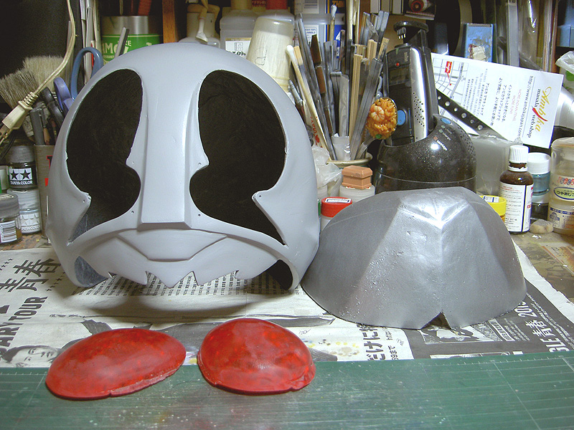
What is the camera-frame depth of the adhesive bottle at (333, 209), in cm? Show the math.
Edge pixels: (320, 228), (351, 199)
Actual size across the view ≈ 4.5 cm
Apparent size = √((351 - 320)² + (228 - 199)²) = 42 px
Focal length ≈ 650 px
Distance from the camera = focal length · actual size / apparent size = 650 · 4.5 / 42 = 69.6 cm
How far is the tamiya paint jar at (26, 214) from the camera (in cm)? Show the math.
Edge pixels: (23, 189), (27, 234)
Actual size across the view ≈ 5.1 cm
Apparent size = √((27 - 23)² + (234 - 189)²) = 45 px
Distance from the camera = focal length · actual size / apparent size = 650 · 5.1 / 45 = 73.7 cm
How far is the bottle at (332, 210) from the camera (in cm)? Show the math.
Edge pixels: (320, 228), (351, 199)
Actual size across the view ≈ 4.5 cm
Apparent size = √((351 - 320)² + (228 - 199)²) = 42 px
Distance from the camera = focal length · actual size / apparent size = 650 · 4.5 / 42 = 69.6 cm
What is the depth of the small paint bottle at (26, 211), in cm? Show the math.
Edge pixels: (23, 189), (27, 234)
Actual size across the view ≈ 5.0 cm
Apparent size = √((27 - 23)² + (234 - 189)²) = 45 px
Distance from the camera = focal length · actual size / apparent size = 650 · 5.0 / 45 = 72.2 cm
